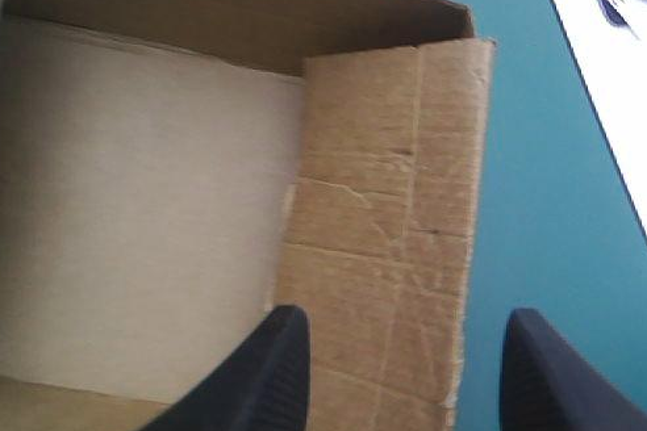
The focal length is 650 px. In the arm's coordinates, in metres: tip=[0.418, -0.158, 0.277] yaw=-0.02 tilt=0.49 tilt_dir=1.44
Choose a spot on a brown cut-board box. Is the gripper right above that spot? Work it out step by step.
Brown cut-board box: at (234, 132)
Going straight down, the gripper lands at: (374, 295)
Error right in the picture ≈ -0.075 m
Error up in the picture ≈ 0.083 m
Picture right, in the arm's axes = (cos(yaw), sin(yaw)) = (cos(-0.02), sin(-0.02)) = (1.000, -0.020)
Picture up, in the arm's axes = (-sin(yaw), cos(yaw)) = (0.020, 1.000)
Move = error right * picture right + error up * picture up = -0.075 * (1.000, -0.020) + 0.083 * (0.020, 1.000) = (-0.073, 0.085) m
Goal = tip + move = (0.418, -0.158) + (-0.073, 0.085) = (0.345, -0.073) m
Distance to move = sqrt((-0.073)^2 + 0.085^2) = 0.112 m
Lined up (within 0.02 m)? 0.112 >= 0.02, so no
